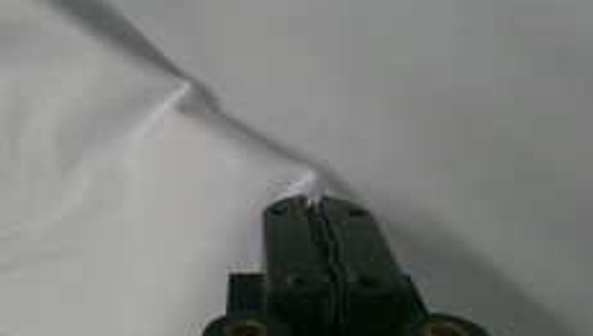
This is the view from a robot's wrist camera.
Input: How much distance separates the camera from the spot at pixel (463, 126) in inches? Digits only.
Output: 4.9
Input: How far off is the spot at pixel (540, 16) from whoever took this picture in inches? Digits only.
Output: 5.2
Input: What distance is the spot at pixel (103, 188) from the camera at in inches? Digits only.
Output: 6.3
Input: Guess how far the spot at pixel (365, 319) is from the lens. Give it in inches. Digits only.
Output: 3.0
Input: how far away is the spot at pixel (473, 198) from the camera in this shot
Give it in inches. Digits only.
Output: 4.6
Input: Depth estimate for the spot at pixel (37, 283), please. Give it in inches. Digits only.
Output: 6.2
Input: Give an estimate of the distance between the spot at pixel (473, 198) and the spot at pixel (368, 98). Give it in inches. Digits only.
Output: 1.4
